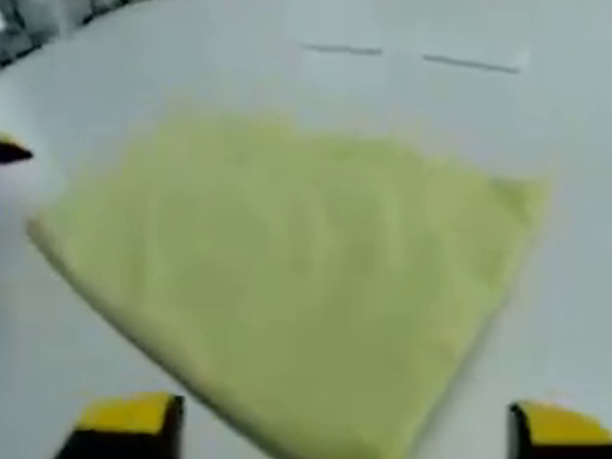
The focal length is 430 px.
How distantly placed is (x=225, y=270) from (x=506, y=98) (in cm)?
29.9

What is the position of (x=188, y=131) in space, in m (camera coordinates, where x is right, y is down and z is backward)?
(-0.122, -0.099, -0.421)

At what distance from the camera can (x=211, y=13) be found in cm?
94.4

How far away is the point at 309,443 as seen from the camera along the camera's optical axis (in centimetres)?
16.9

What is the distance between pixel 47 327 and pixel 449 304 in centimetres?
25.5

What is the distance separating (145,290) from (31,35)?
574.0cm

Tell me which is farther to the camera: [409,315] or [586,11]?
[586,11]

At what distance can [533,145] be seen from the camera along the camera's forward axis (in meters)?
0.298

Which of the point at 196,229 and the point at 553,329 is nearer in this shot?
the point at 553,329

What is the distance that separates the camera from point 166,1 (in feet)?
4.531

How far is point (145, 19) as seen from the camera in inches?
44.81

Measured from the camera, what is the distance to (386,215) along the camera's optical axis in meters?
0.267

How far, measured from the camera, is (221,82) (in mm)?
519

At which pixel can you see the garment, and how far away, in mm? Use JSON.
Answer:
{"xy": [298, 258], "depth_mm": 257}

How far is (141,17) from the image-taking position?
3.945 feet

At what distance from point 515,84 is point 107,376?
431 millimetres

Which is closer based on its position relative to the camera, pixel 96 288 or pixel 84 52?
pixel 96 288

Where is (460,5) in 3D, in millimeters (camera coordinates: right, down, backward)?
(265, -390, -639)
